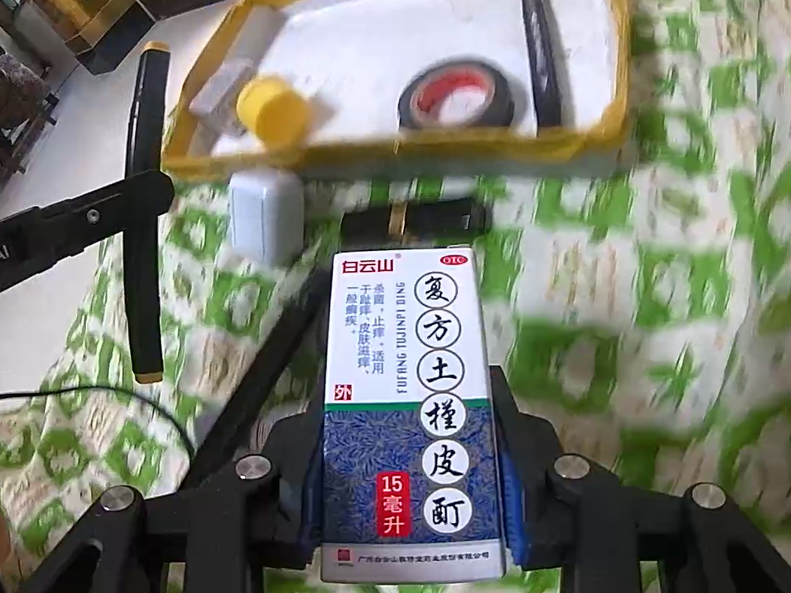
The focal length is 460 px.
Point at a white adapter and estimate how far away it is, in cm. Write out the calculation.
Position in the image: (266, 215)
Edges: (266, 168), (266, 266)
Apparent span = 266 - 168 = 98 px
Physical span: about 5.3 cm
Depth = focal length * physical span / apparent span = 460 * 5.3 / 98 = 24.9 cm
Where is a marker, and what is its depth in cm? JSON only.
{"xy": [141, 291], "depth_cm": 16.2}
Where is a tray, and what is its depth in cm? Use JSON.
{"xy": [618, 1], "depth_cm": 19.3}
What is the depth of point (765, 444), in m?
0.077
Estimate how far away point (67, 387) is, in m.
0.267
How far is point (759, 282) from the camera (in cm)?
11.8
